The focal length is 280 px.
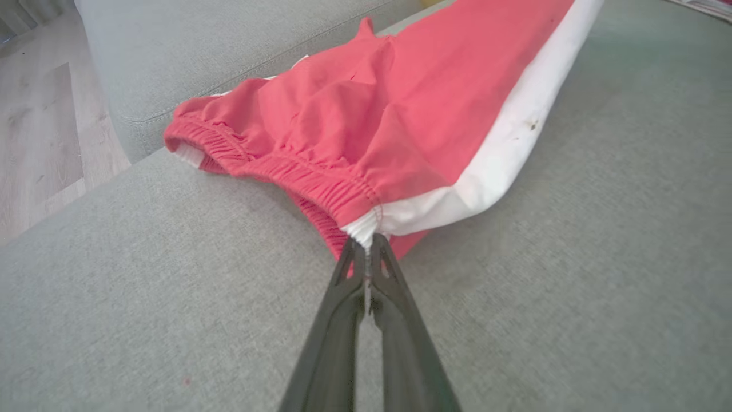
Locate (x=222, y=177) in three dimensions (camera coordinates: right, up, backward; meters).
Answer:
(-0.106, 0.030, -0.205)

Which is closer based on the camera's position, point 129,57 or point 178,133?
point 178,133

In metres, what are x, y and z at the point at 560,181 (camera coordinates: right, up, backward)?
(0.112, 0.022, -0.160)

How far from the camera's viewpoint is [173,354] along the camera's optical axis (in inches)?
5.44

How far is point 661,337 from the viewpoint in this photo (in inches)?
4.58

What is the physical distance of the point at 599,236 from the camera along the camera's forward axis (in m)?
0.141

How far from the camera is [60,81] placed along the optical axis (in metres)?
1.316

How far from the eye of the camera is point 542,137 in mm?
178

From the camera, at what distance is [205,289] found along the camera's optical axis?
155 millimetres

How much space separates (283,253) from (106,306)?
11.3 centimetres

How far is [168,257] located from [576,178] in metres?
0.250

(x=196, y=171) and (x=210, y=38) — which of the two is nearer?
(x=196, y=171)

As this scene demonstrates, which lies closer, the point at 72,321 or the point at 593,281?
the point at 593,281

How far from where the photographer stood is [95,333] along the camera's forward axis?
152mm

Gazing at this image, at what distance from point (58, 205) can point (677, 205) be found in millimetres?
1262

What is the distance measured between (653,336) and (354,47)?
27.2cm

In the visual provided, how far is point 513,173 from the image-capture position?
15.0 cm
